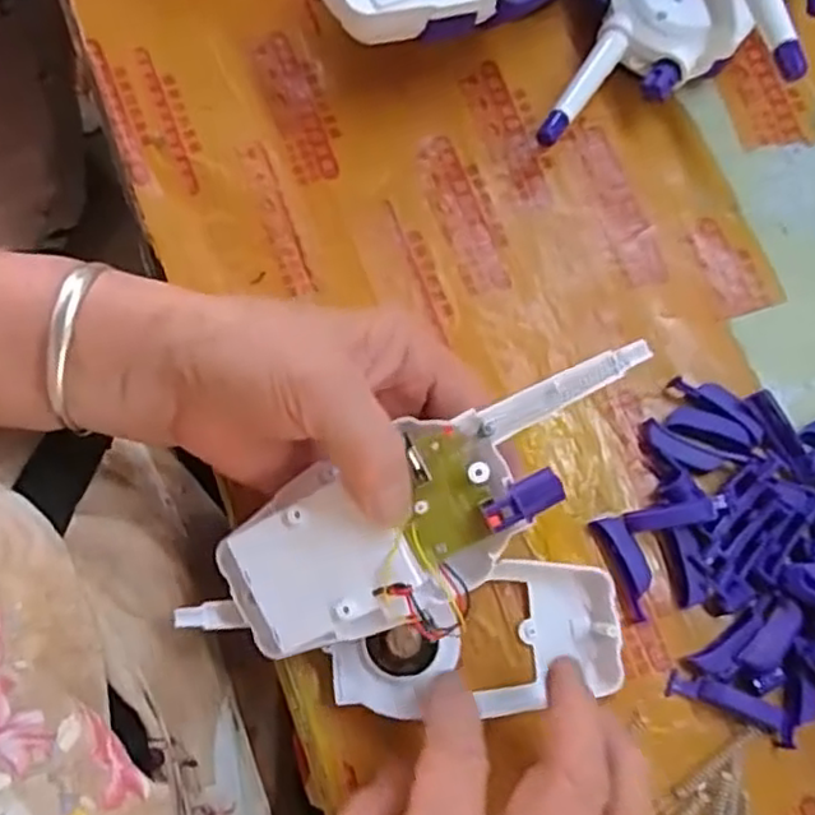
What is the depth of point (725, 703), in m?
0.311
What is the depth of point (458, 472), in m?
0.277
